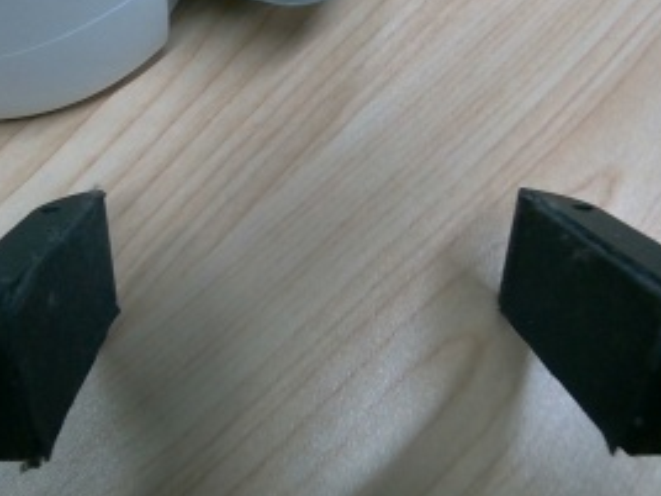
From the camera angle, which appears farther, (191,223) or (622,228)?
(191,223)

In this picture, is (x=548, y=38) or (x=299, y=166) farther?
(x=548, y=38)

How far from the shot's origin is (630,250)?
74mm

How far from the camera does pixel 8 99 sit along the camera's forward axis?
10.3cm

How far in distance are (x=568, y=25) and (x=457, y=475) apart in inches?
4.36

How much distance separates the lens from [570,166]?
122mm

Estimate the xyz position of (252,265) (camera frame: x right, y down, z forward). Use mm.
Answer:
(-16, 3, 104)

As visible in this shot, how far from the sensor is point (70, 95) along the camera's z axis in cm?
10.9

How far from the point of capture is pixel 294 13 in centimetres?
13.2

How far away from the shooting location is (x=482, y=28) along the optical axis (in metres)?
0.14

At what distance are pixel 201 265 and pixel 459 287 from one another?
51mm

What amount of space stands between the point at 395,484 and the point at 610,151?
0.282 ft

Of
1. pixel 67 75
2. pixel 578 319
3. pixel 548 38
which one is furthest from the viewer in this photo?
pixel 548 38

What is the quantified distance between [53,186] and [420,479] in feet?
0.30

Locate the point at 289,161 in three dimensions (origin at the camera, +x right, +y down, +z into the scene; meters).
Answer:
(-0.009, -0.019, 0.115)

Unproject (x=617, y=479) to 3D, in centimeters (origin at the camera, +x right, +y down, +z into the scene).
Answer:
(4.8, 3.9, 9.7)

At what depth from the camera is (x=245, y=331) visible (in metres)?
0.10

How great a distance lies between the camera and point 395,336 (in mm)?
102

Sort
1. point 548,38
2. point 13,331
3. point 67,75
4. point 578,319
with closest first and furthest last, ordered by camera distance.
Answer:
point 13,331, point 578,319, point 67,75, point 548,38

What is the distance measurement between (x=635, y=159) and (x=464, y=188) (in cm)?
4.0

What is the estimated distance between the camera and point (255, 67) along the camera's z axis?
12.4 cm

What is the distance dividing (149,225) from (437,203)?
0.06 m
